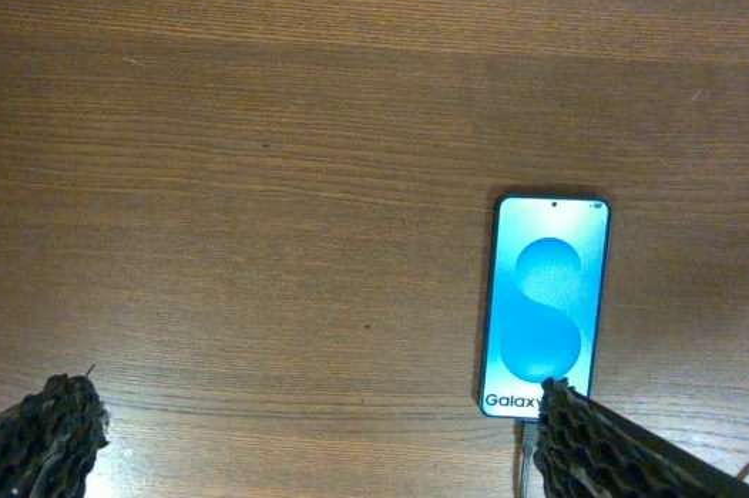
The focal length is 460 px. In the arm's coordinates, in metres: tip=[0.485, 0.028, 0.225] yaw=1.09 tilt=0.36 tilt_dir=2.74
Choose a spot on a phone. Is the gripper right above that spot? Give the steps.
Phone: pixel (550, 236)
Where the gripper would land: (337, 259)
Offset right in the image ≈ 0.145 m
Offset up in the image ≈ 0.018 m
Image right, in the arm's axes = (cos(yaw), sin(yaw)) = (cos(1.09), sin(1.09)) = (0.462, 0.887)
Image up, in the arm's axes = (-sin(yaw), cos(yaw)) = (-0.887, 0.462)
Move = offset right · image right + offset up · image up = 0.145 · (0.462, 0.887) + 0.018 · (-0.887, 0.462) = (0.051, 0.137) m
Goal = tip + move = (0.485, 0.028) + (0.051, 0.137) = (0.536, 0.165) m
Length of the move = √(0.051² + 0.137²) = 0.146 m
Lined up (within 0.02 m)? 0.146 ≥ 0.02, so no
